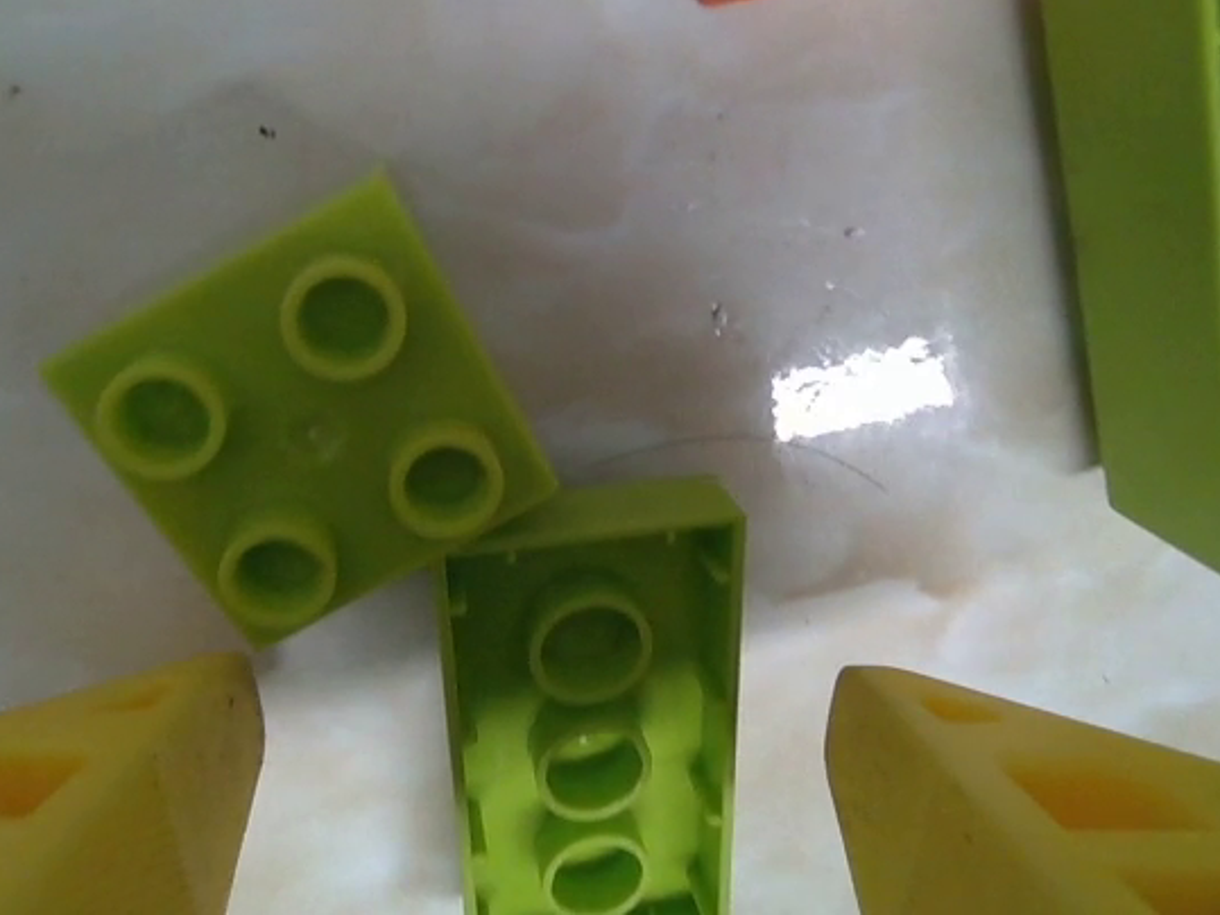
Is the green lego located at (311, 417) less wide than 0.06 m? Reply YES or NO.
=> YES
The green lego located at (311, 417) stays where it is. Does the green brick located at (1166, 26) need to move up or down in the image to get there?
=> Down
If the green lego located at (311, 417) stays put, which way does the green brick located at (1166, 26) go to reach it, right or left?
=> Left
